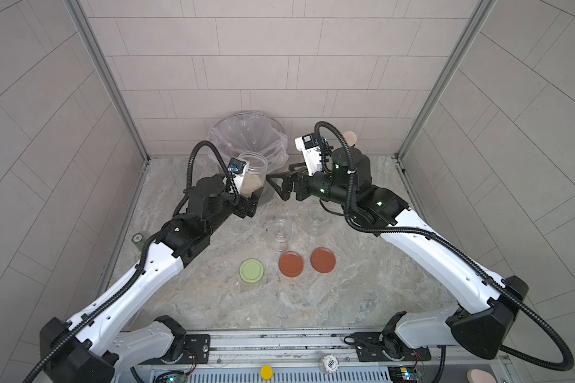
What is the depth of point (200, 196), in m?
0.501
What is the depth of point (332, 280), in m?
0.870
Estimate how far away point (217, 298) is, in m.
0.831
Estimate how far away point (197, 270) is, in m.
0.891
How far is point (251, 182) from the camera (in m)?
0.730
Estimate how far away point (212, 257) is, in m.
0.917
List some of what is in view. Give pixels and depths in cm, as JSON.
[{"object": "red lidded rice jar", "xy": [280, 232], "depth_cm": 97.8}, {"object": "green jar lid", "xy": [250, 270], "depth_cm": 87.8}]
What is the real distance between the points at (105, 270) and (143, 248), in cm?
58.4
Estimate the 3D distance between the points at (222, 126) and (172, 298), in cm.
58.8
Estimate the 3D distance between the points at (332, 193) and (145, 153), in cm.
95.6
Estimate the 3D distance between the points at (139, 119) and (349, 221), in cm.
95.5
